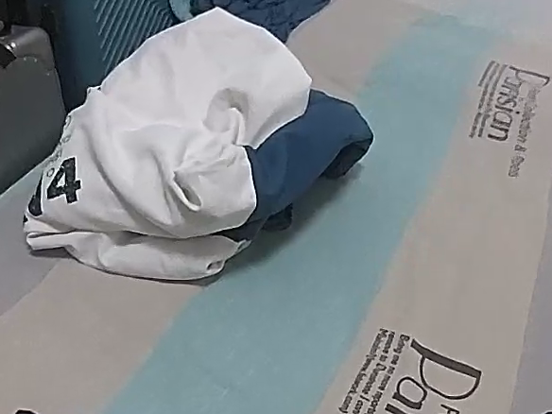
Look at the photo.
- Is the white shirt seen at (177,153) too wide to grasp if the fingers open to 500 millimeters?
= Nope
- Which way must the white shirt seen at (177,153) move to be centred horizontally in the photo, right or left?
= right
